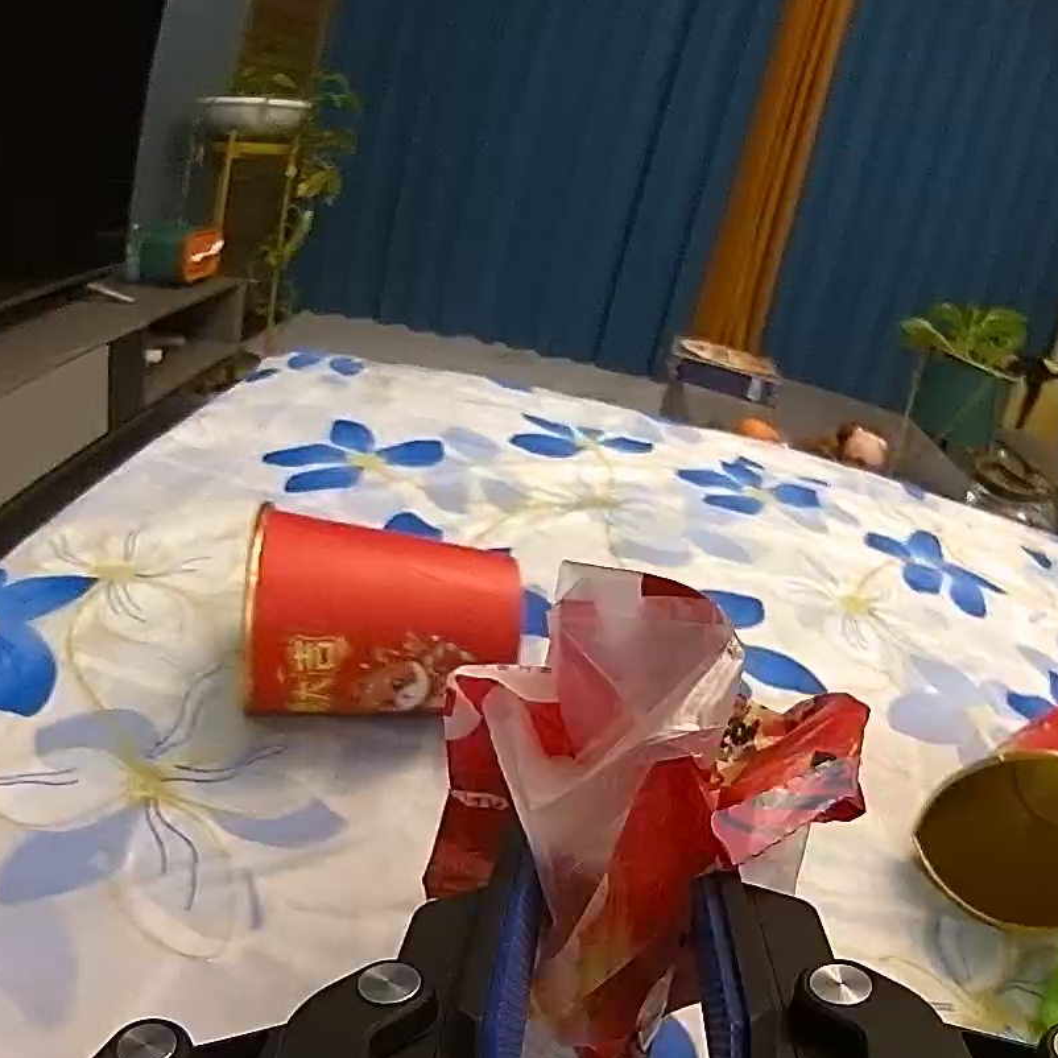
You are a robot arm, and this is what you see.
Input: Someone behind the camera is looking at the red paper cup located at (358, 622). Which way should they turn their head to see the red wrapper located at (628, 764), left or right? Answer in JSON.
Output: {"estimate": "right"}
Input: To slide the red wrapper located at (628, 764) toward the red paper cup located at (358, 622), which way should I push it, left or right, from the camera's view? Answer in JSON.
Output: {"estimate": "left"}
